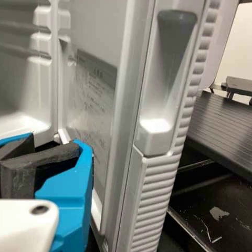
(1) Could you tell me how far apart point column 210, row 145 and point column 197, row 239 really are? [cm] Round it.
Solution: About 13 cm
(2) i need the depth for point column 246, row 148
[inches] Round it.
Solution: About 12 in
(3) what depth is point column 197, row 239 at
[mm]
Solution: About 330 mm
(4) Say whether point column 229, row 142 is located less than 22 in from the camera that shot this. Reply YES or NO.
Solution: YES
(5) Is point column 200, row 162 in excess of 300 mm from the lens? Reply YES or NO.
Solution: YES
